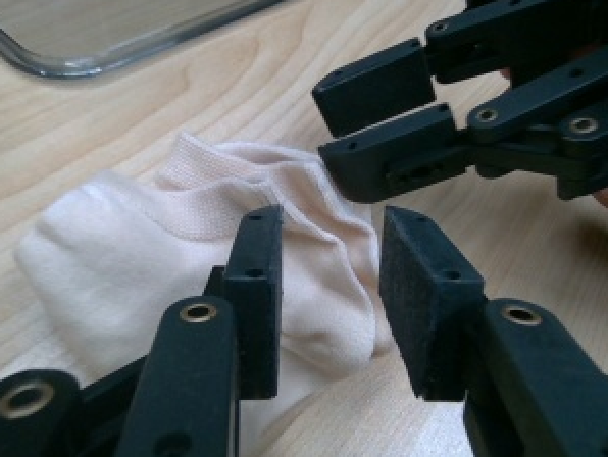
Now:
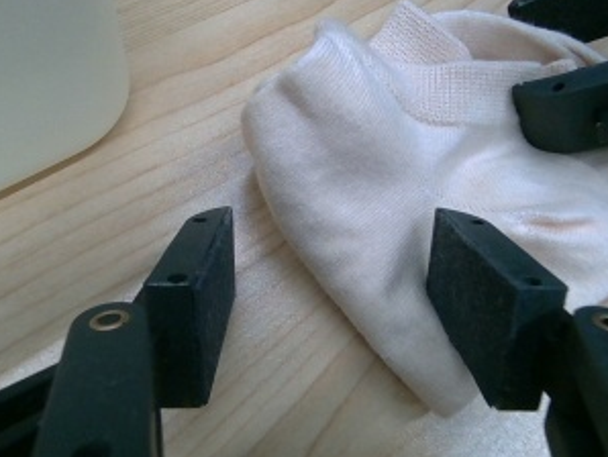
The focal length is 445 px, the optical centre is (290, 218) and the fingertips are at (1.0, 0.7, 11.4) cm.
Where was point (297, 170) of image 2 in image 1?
[67, 294]
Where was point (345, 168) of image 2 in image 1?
[113, 283]
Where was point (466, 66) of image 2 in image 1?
[228, 188]
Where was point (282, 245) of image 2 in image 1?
[79, 359]
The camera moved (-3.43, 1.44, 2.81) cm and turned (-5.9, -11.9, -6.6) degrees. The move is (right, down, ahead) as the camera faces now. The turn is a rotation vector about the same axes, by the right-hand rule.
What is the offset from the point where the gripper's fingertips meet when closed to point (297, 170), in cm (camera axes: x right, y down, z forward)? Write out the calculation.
In image 1: (67, 294)
Lens distortion: small
Corrected for the turn = (67, 294) rotated by (5.9, 11.9, 6.6) degrees = (170, 225)
Shift in x = 170 − 297 = -127 px
Pixels from centre = 170 − 290 = -120 px
Depth = (focal length × move right − pixels from centre × move ahead) / shift = (445 × (-3.43) − (-120) × 2.81) / (-127) = (-1526.35 − (-337.2)) / (-127) = -1189.15 / (-127) = 9.4 cm
Right of the camera = (x − centre x) × depth / focal length = (297 − 290) × 9.4 / 445 = 0.1 cm
Down from the camera = (y − centre y) × depth / focal length = (170 − 218) × 9.4 / 445 = -1.0 cm
Offset = (right, down, depth) − fingertips = (0.1, -1.0, 9.4) − (1.0, 0.7, 11.4) = (-0.9, -1.7, -2.0) cm
Would the fingertips close on that exact spot? no
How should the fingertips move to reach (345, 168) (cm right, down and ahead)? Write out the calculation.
In image 1: (113, 283)
Lens distortion: small
Corrected for the turn = (113, 283) rotated by (5.9, 11.9, 6.6) degrees = (211, 220)
Shift in x = 211 − 345 = -134 px
Pixels from centre = 211 − 290 = -79 px
Depth = (focal length × move right − pixels from centre × move ahead) / shift = (445 × (-3.43) − (-79) × 2.81) / (-134) = (-1526.35 − (-221.99)) / (-134) = -1304.36 / (-134) = 9.7 cm
Right of the camera = (x − centre x) × depth / focal length = (345 − 290) × 9.7 / 445 = 1.2 cm
Down from the camera = (y − centre y) × depth / focal length = (168 − 218) × 9.7 / 445 = -1.1 cm
Offset = (right, down, depth) − fingertips = (1.2, -1.1, 9.7) − (1.0, 0.7, 11.4) = (0.2, -1.8, -1.7) cm
Would the fingertips close on that exact spot? no
